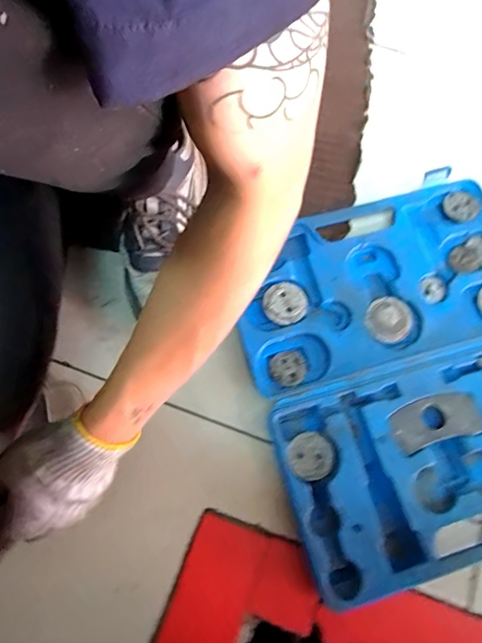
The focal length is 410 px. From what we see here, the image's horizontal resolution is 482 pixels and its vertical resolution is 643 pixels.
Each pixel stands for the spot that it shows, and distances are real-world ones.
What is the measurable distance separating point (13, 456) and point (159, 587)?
19.3 centimetres

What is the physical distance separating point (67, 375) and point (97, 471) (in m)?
0.150

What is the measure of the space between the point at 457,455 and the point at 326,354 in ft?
0.551

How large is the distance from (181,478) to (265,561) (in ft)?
0.378

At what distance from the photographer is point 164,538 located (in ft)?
1.349

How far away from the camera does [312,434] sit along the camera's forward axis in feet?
1.430

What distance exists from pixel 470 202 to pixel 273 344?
0.308 metres

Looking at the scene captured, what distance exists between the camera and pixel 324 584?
15.17 inches

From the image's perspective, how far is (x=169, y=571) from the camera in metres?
0.403

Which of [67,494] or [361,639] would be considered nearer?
[67,494]

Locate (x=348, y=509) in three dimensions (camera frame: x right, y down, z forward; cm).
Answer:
(10.5, 18.4, 40.5)

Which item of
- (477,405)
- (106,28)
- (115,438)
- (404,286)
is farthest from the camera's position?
(404,286)

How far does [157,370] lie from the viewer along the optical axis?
12.45 inches

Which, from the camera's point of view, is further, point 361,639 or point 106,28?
point 361,639

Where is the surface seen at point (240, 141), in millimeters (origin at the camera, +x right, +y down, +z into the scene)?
(0, -89, 205)

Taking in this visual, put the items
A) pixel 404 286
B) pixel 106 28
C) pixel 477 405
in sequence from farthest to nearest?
1. pixel 404 286
2. pixel 477 405
3. pixel 106 28

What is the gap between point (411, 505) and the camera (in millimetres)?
408

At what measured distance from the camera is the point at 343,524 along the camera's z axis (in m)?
0.401

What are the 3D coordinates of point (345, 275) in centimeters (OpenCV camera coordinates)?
(12.3, -5.4, 48.6)

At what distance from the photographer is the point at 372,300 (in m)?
0.484

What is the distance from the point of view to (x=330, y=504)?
408mm

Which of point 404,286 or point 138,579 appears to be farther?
point 404,286

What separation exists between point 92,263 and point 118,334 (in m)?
0.096
